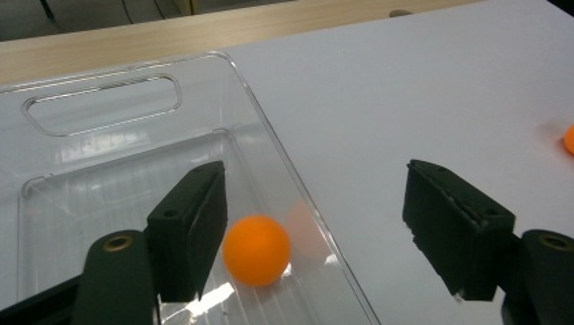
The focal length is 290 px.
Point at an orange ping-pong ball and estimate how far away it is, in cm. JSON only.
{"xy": [259, 249], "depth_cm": 16.3}
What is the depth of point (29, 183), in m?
0.205
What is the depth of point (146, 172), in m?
0.223
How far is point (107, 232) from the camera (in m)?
0.196
